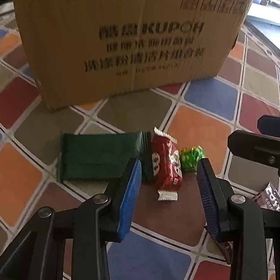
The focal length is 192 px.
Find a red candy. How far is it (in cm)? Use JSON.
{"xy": [167, 162], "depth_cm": 15.6}
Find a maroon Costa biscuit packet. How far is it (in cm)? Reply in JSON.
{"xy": [271, 197], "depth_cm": 16.6}
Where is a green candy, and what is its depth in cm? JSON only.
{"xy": [192, 155], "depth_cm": 16.6}
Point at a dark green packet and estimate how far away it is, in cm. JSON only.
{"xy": [100, 155], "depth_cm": 16.3}
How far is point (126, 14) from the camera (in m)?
0.136
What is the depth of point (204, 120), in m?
0.222
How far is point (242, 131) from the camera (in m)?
0.119
